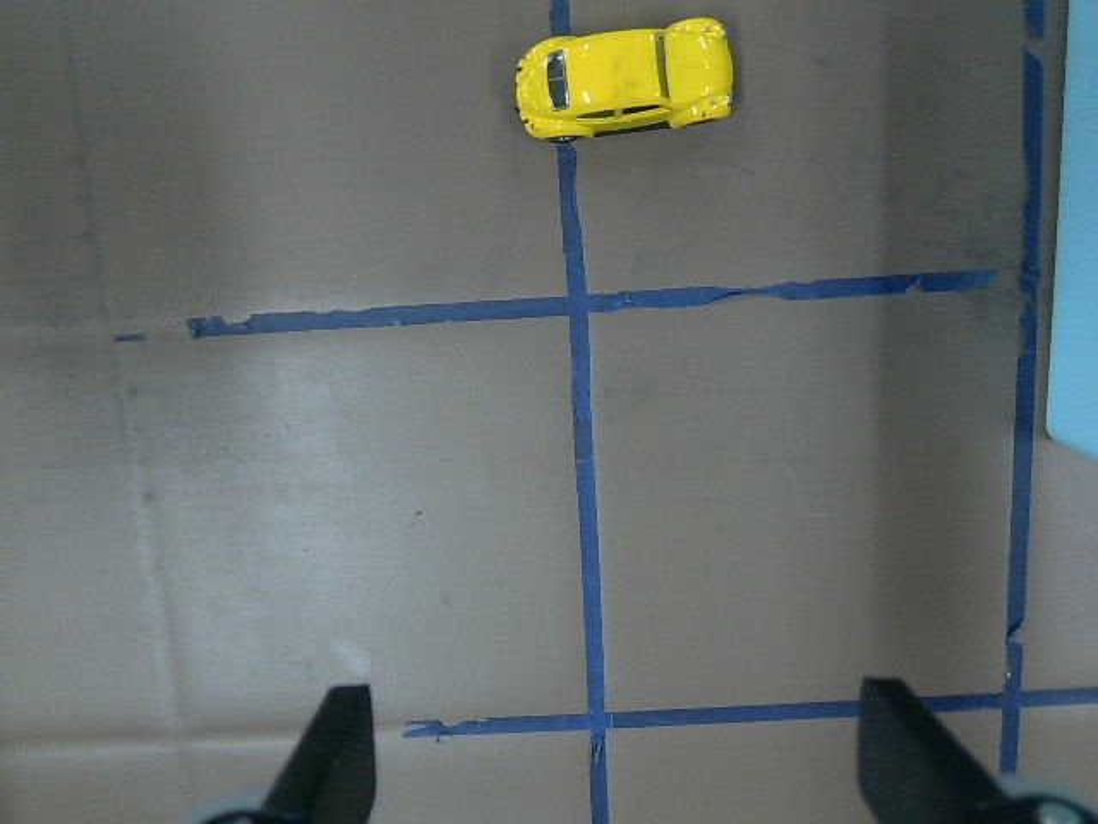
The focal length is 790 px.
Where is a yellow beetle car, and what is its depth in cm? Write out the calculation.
Location: (639, 78)
Edge pixels: (517, 95), (731, 67)
Size in the image = √((731 − 517)² + (95 − 67)²) = 216 px
True size ≈ 10.3 cm
Depth = focal length × true size / size in the image = 790 × 10.3 / 216 = 37.7 cm
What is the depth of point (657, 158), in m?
0.410
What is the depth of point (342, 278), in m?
0.422
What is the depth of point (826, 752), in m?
0.466
